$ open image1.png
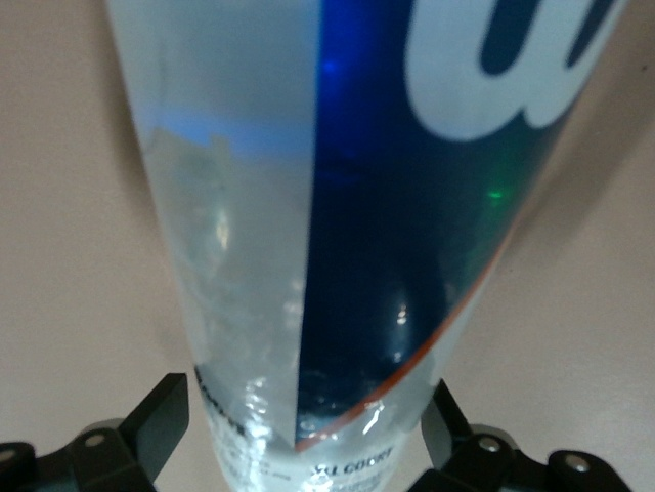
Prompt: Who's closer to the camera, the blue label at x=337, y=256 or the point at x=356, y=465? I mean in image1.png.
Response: The blue label at x=337, y=256

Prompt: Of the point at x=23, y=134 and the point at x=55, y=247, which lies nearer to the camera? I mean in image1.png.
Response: The point at x=23, y=134

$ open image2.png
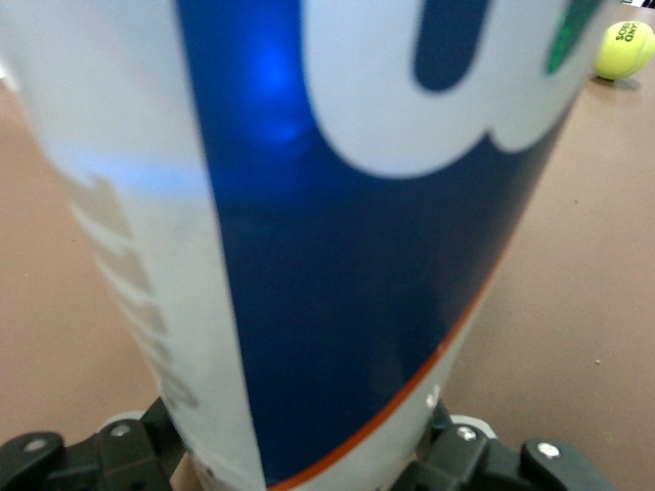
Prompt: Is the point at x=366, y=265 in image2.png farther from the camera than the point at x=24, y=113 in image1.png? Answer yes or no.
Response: No

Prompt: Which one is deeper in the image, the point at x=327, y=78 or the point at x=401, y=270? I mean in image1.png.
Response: The point at x=401, y=270

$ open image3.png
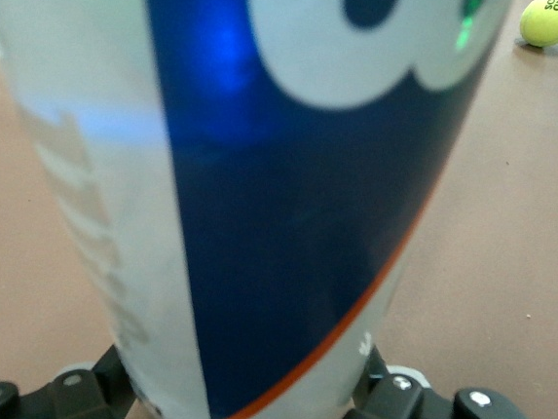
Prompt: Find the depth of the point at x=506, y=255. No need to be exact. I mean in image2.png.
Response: 27 cm

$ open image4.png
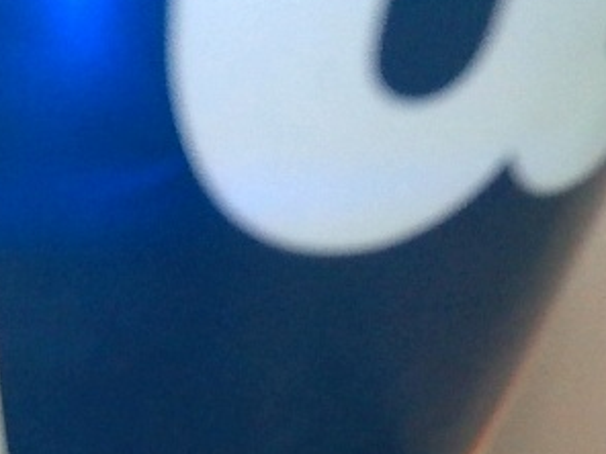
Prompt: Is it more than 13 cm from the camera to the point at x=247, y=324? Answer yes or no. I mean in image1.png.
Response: No

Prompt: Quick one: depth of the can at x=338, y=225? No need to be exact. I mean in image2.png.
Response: 7 cm

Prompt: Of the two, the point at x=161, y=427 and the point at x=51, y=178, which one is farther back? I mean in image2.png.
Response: The point at x=51, y=178

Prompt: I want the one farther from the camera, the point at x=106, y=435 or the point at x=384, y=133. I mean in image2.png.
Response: The point at x=106, y=435

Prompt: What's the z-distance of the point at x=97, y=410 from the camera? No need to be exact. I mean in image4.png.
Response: 7 cm

